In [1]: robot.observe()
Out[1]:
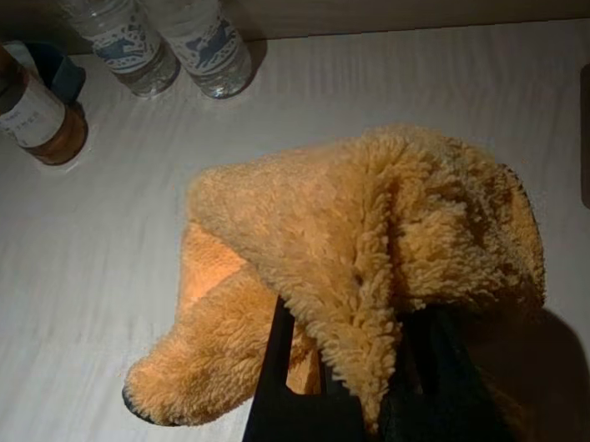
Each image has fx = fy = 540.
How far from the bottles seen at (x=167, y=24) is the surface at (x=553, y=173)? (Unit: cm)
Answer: 33.9 cm
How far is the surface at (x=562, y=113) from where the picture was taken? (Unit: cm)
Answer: 43.4 cm
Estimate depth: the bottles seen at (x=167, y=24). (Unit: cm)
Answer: 46.8 cm
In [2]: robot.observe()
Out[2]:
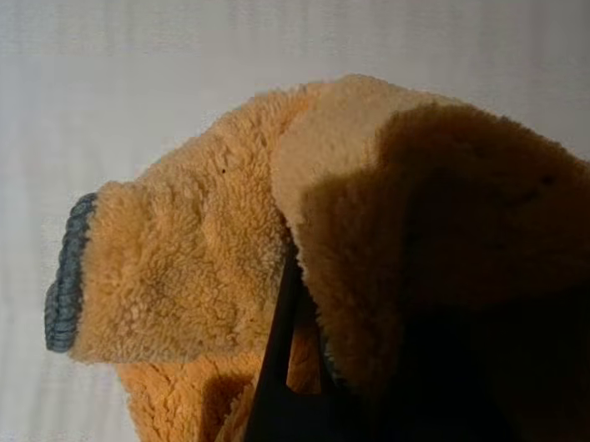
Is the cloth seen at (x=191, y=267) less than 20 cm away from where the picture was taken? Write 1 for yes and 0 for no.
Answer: 1
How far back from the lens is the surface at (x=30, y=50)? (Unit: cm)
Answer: 16.0 cm
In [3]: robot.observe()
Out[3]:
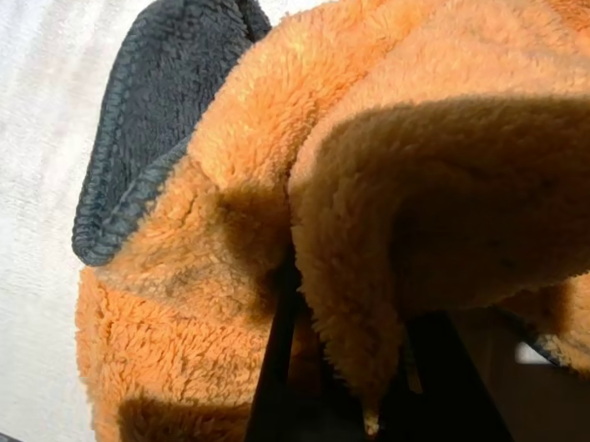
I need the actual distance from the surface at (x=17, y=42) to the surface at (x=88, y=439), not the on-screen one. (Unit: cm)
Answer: 11.2 cm
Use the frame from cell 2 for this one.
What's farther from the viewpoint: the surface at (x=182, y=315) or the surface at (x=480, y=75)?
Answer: the surface at (x=480, y=75)
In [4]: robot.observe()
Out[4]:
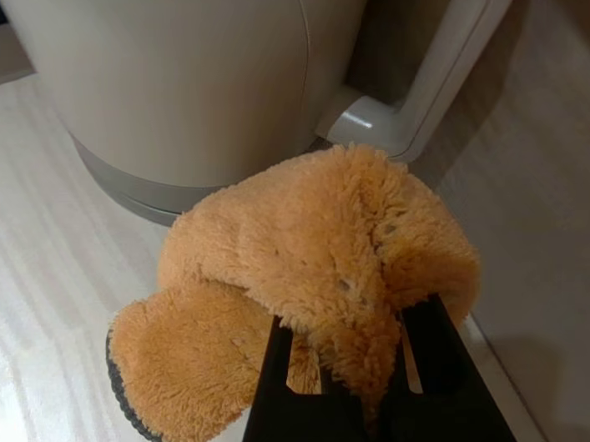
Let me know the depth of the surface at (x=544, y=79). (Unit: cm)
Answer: 17.0 cm
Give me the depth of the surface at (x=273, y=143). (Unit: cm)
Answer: 23.1 cm
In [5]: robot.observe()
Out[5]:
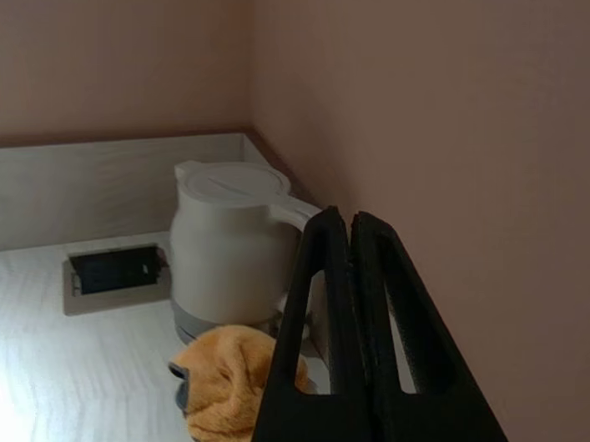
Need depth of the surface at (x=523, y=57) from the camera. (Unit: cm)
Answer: 30.7 cm
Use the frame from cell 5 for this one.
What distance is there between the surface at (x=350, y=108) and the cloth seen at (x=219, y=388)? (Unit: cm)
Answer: 29.0 cm
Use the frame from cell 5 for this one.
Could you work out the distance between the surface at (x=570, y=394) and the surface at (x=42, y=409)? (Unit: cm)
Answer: 47.4 cm
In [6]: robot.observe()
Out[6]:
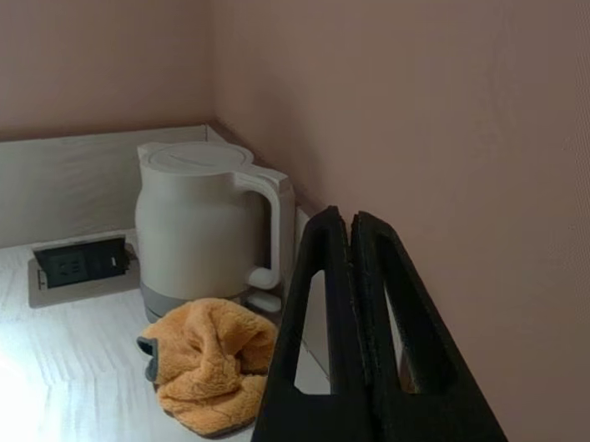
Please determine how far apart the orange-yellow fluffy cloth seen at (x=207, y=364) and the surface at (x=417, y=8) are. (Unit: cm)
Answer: 32.5 cm
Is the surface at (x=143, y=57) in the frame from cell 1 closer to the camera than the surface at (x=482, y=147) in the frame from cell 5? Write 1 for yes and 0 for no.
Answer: 0
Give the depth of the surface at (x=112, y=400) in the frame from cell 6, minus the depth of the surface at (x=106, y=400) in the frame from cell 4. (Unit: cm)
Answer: 25.4 cm
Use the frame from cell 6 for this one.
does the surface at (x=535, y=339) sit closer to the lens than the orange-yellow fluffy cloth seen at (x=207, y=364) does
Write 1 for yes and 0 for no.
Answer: 1
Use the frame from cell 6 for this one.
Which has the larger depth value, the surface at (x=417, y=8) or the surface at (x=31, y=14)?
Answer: the surface at (x=31, y=14)
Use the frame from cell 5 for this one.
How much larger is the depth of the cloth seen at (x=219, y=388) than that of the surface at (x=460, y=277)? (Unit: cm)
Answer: 12.0 cm
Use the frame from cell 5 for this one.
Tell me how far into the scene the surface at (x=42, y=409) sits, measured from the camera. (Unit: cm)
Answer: 52.6 cm
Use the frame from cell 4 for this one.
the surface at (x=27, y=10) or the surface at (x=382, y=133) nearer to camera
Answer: the surface at (x=27, y=10)
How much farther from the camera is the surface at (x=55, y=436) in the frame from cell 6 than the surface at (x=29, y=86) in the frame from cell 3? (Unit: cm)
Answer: 31.6 cm
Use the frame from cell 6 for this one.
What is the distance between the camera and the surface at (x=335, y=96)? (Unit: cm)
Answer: 47.8 cm
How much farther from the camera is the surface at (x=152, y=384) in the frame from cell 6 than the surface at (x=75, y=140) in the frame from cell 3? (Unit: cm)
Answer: 37.7 cm
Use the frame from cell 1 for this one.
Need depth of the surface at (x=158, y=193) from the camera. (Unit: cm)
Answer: 53.0 cm
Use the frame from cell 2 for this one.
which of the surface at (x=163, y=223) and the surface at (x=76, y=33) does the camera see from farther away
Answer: the surface at (x=76, y=33)
